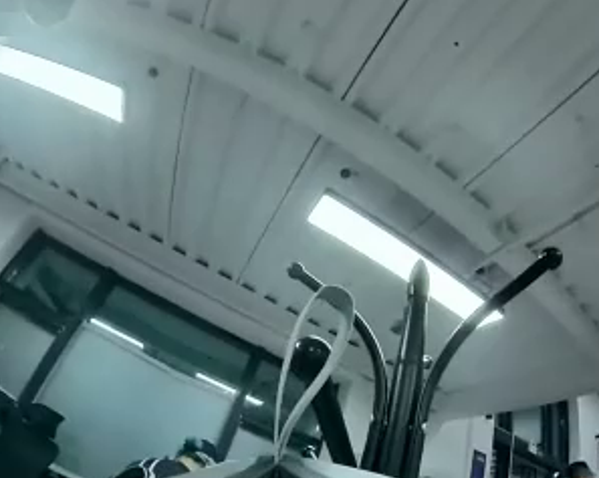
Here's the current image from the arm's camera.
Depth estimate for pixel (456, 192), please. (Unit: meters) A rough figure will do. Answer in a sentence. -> In camera coordinates, pixel (456, 192) has a depth of 1.44 m.
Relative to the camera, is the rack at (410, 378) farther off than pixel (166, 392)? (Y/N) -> N.
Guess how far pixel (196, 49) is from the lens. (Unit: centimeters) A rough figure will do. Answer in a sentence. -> From where the picture was taken, pixel (196, 49) is about 124 cm away.
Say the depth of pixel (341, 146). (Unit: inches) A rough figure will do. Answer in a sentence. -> In camera coordinates, pixel (341, 146) has a depth of 54 in.
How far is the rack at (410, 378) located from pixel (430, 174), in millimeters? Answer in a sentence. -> In the real scene, the rack at (410, 378) and pixel (430, 174) are separated by 1321 mm, point to point.
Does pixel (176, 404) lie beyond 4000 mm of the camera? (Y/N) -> N.
